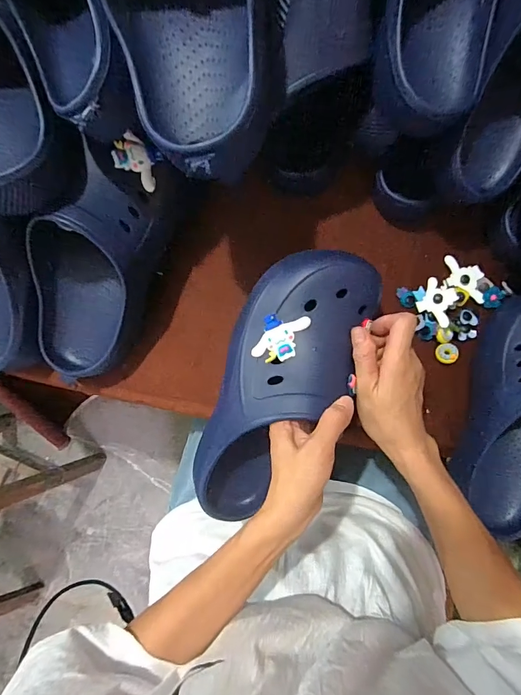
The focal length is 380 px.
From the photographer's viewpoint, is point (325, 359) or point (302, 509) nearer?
point (302, 509)

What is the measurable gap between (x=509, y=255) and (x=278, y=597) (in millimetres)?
451

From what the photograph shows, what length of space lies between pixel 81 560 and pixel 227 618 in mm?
949

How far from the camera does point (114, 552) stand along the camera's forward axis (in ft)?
3.485

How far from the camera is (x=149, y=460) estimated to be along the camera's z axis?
1102 millimetres

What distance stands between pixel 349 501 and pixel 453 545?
16.8 cm

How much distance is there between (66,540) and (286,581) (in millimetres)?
939

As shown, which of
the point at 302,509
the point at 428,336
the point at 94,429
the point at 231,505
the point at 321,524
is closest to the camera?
the point at 302,509

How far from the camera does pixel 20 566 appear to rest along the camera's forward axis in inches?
42.81

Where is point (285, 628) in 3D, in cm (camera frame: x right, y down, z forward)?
(2.2, 23.2, 30.6)

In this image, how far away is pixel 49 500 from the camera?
3.640ft

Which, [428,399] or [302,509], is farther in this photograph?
[428,399]

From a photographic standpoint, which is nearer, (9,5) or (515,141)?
(9,5)

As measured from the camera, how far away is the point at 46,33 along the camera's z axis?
0.326 meters

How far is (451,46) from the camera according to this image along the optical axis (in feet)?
1.086

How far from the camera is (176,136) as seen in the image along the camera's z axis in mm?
289

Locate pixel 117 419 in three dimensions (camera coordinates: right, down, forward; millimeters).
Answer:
(-382, 199, 1076)

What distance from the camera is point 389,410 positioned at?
0.326m

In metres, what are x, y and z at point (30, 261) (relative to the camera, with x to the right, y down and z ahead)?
(-0.215, -0.080, 0.387)

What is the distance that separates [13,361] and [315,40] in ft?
1.317

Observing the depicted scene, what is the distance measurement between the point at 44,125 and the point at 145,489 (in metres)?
0.953

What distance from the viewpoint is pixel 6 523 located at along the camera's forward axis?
1.090 meters

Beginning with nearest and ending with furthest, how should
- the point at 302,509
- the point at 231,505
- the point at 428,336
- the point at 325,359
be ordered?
the point at 302,509
the point at 325,359
the point at 231,505
the point at 428,336
